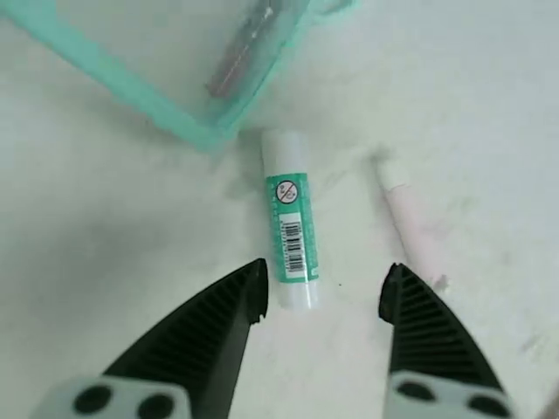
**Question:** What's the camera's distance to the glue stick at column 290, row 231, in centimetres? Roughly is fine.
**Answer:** About 18 centimetres from the camera.

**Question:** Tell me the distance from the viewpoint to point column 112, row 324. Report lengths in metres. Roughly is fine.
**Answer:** The camera is 0.19 metres from point column 112, row 324.

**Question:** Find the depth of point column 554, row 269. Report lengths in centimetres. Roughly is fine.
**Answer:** Around 22 centimetres.

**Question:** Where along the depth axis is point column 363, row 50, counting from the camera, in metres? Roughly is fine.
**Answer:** The depth is 0.21 metres.

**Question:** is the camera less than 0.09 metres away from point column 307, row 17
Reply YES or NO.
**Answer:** NO

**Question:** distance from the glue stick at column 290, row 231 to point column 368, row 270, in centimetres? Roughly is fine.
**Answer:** They're about 5 centimetres apart.

